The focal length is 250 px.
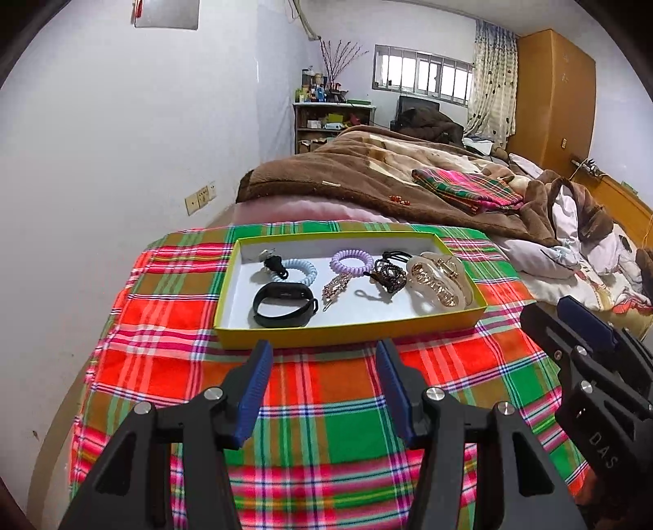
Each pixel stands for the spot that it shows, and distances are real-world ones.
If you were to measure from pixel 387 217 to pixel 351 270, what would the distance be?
0.269 metres

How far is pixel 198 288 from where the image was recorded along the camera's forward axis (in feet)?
0.941

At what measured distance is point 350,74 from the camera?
1.906m

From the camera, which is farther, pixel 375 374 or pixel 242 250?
pixel 242 250

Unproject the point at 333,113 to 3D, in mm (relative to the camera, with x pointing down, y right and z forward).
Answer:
(-1589, 108, 2010)

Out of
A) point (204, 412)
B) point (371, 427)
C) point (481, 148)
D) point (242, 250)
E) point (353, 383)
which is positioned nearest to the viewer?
point (204, 412)

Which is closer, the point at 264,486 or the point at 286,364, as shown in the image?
the point at 264,486

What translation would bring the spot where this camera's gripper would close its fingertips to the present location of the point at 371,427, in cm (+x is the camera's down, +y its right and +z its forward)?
(8.2, 3.9, 4.1)

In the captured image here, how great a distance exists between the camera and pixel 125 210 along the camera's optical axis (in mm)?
694

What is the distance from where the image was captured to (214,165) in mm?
1165

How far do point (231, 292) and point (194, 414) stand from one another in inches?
8.63

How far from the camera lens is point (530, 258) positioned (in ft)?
1.543

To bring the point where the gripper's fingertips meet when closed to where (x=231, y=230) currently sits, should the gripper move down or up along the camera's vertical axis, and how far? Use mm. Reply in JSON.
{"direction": "up", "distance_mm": 115}

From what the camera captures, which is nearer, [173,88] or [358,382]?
[358,382]

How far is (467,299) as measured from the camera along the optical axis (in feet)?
0.819

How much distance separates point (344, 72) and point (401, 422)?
283.5cm

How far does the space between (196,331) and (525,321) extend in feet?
0.921

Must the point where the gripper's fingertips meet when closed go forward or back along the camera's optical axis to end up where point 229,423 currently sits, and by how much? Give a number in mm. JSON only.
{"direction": "back", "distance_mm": 65}

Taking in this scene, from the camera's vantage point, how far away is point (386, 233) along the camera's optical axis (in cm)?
33.6

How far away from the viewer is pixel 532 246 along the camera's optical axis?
473mm

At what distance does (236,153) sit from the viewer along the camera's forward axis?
1330mm

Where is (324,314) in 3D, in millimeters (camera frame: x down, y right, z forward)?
(36, 2, 261)

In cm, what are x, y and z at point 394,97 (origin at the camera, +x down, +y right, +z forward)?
(-186.7, 73.7, 198.8)

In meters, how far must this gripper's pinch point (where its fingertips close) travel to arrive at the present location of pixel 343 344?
0.109

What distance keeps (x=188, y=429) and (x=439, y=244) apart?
35.3cm

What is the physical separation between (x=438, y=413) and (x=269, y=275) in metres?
0.265

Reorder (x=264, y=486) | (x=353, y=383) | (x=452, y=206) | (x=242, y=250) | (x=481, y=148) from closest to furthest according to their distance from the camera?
1. (x=264, y=486)
2. (x=353, y=383)
3. (x=242, y=250)
4. (x=452, y=206)
5. (x=481, y=148)
